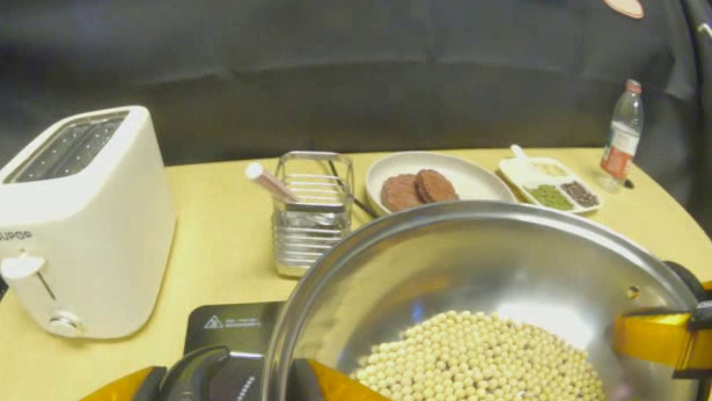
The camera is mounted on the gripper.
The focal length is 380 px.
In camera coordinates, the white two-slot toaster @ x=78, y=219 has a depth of 212 millimeters.
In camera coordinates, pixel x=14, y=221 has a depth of 183 millimeters.
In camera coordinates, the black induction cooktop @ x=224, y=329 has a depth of 272 millimeters.
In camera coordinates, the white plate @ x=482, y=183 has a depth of 581 millimeters.
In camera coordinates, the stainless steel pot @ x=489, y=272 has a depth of 266 millimeters.
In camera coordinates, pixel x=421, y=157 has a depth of 602 millimeters.
